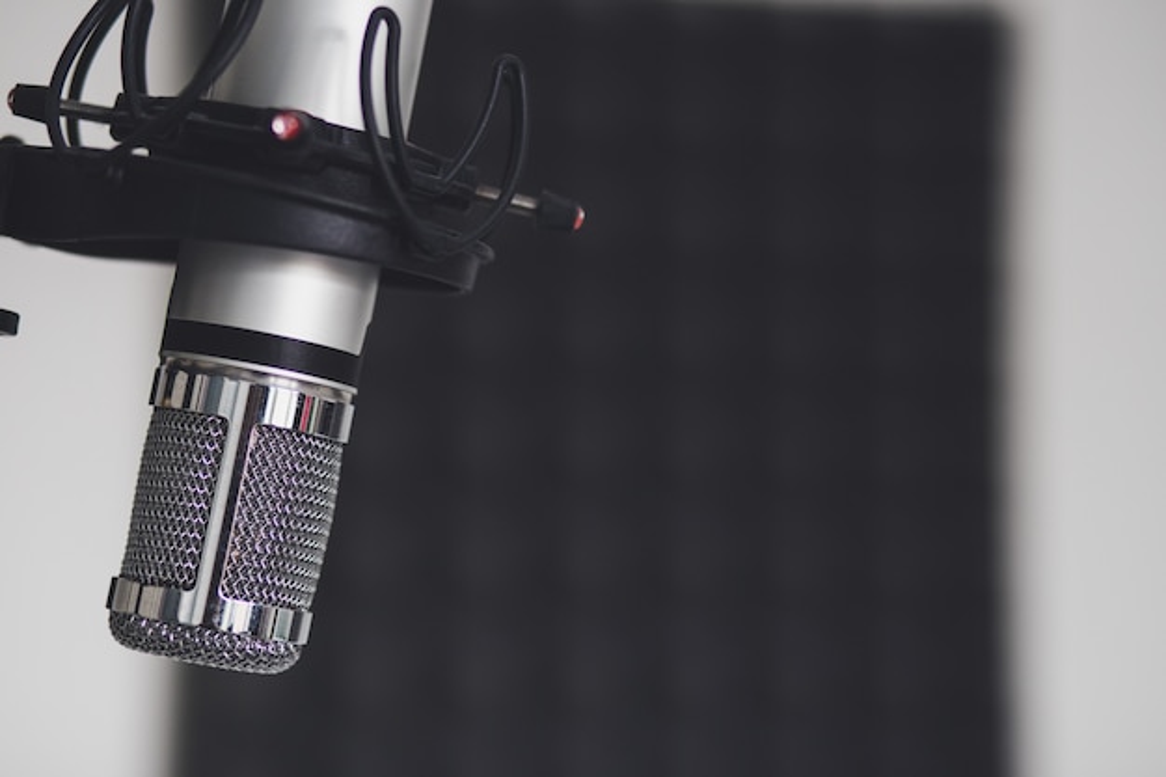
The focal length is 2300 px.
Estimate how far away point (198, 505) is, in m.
0.60
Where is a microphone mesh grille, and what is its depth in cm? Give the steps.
Location: (203, 645)
Opposite edges: (110, 628), (295, 662)
Size in pixels = √((295 - 110)² + (662 - 628)²) = 188 px
True size ≈ 4.8 cm
Depth = focal length · true size / size in pixels = 2300 · 4.8 / 188 = 58.7 cm
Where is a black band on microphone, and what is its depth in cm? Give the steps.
Location: (261, 351)
Opposite edges: (166, 332), (358, 369)
Size in pixels = √((358 - 166)² + (369 - 332)²) = 196 px
True size ≈ 5.0 cm
Depth = focal length · true size / size in pixels = 2300 · 5.0 / 196 = 58.7 cm
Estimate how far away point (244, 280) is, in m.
0.59
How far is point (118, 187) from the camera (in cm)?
57.6
